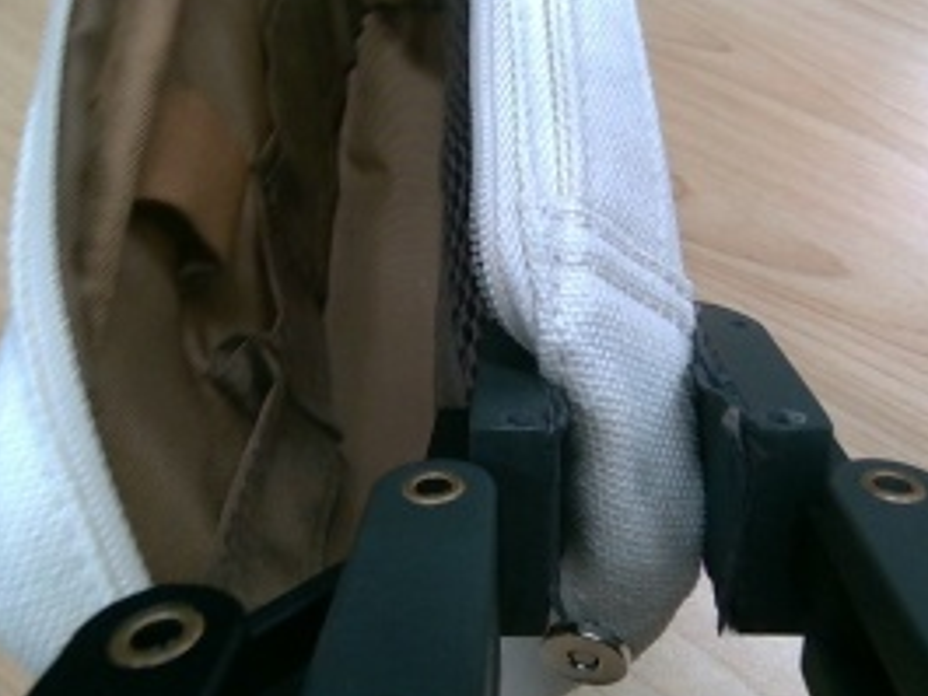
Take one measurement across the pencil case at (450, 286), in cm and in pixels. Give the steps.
True size ~ 6.9 cm
Edge pixels: (12, 286), (688, 286)
Size in the image = 688 - 12 = 676 px
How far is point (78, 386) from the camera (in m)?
0.072
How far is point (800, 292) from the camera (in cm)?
21.0
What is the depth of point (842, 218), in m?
0.223
